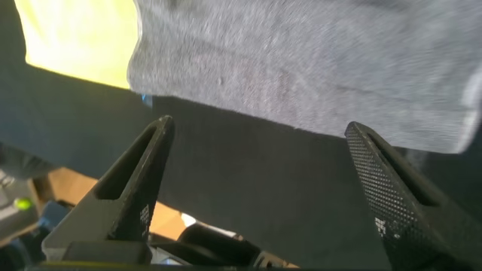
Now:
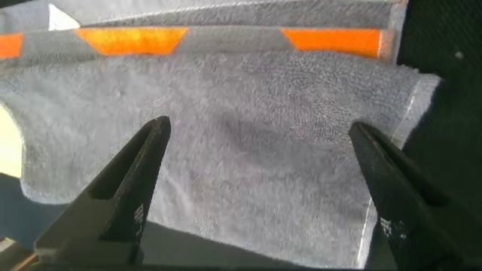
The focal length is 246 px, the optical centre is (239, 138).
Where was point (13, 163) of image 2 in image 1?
[102, 68]
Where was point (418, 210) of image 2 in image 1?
on the gripper
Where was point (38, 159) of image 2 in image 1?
[146, 46]
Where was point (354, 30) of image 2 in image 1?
out of view
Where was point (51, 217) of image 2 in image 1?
[116, 132]
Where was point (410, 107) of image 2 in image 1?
out of view
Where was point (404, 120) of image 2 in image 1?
out of view
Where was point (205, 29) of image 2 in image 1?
out of view
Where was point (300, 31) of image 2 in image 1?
out of view
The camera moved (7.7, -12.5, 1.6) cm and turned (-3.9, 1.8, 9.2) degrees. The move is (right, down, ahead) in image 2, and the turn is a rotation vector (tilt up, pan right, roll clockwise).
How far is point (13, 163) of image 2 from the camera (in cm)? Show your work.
Match in image 1: (102, 68)
Lens distortion: small
Without the rotation = (102, 68) rotated by (3.9, -1.8, -9.2) degrees = (78, 73)
Parallax in y = 73 - 163 = -90 px
Pixels from centre = 73 - 138 = -65 px
Depth = (focal length · move down - pixels from centre · move ahead) / parallax = (246 · (-12.5) - (-65) · 1.6) / (-90) = (-3075 - (-104)) / (-90) = -2971 / (-90) = 33.0 cm
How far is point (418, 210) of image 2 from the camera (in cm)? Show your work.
Match in image 1: it moves with the camera, so can't triangulate
Depth by eye ≈ 7.5 cm
